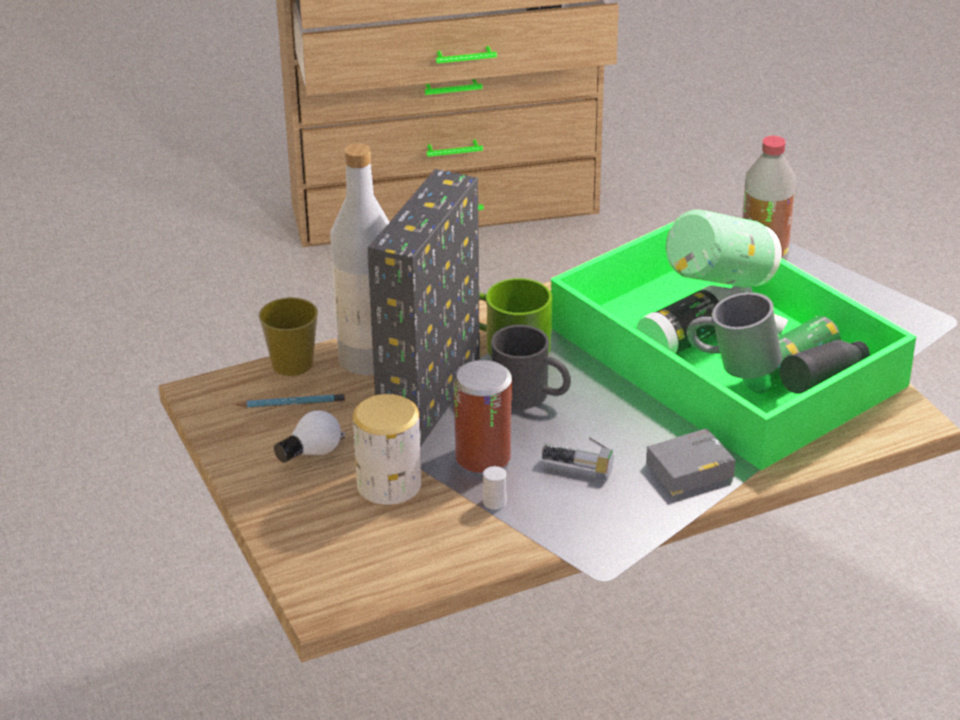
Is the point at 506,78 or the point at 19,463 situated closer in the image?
the point at 19,463

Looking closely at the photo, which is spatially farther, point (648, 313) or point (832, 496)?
point (832, 496)

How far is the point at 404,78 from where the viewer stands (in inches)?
137.30

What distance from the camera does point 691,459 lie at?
220.8 centimetres

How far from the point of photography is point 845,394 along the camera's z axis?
7.469ft

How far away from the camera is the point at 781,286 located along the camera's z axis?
2473 millimetres

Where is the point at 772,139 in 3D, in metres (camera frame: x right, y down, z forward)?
(0.384, -0.289, 2.510)

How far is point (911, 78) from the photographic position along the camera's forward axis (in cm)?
439.1

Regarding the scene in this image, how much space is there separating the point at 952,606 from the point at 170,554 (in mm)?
1240

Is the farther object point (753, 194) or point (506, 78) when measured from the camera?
point (506, 78)

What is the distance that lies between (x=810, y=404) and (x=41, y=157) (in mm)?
2369

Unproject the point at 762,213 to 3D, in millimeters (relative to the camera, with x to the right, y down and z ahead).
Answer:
(375, -194, 2534)

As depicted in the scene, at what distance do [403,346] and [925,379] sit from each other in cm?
154.2

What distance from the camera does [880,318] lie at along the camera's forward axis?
92.63 inches

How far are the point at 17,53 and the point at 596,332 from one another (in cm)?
256.9

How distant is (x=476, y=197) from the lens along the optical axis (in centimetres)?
226.4

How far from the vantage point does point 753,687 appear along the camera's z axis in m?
2.83

